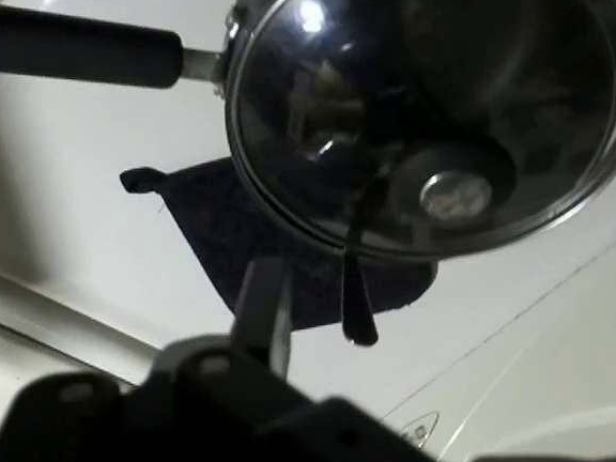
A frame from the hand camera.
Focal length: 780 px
From where the picture was taken, the surface at 457,373 is about 25.8 inches away.
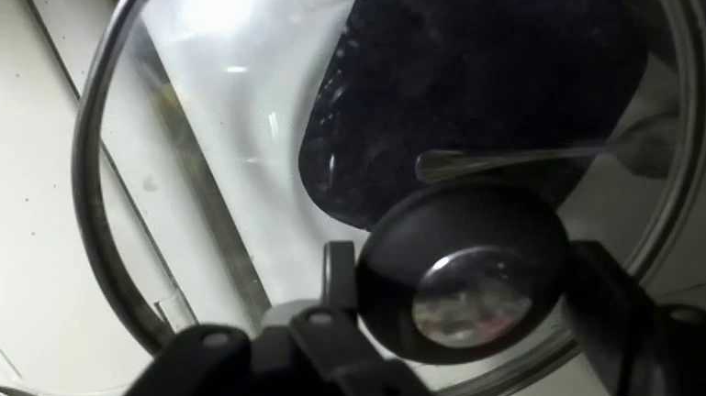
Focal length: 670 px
From where the picture was taken, the surface at 25,37 is about 11.2 inches away.
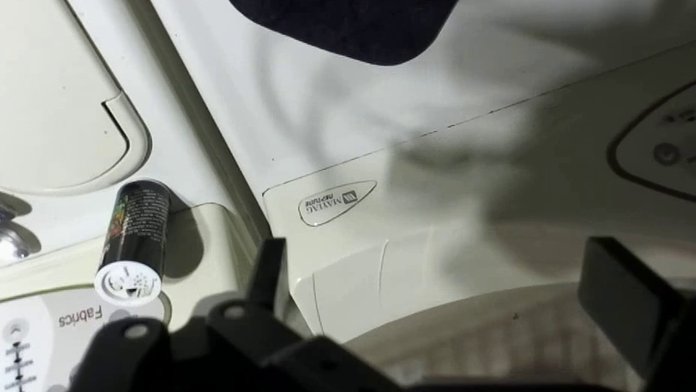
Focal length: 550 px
From where the picture was taken, the surface at 273,217 is about 17.2 inches away.
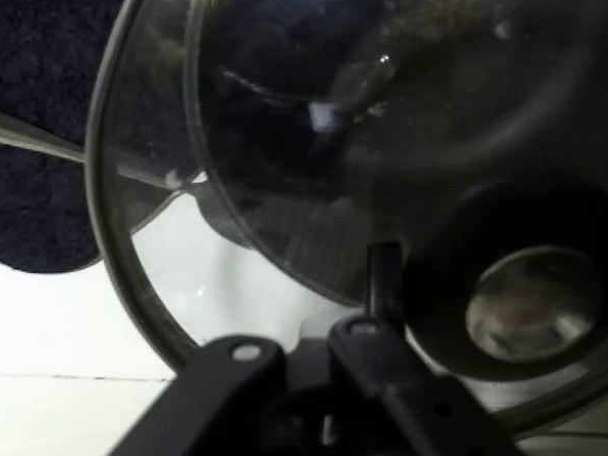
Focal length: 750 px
From where the picture was taken, the surface at 267,58 is about 7.5 inches away.
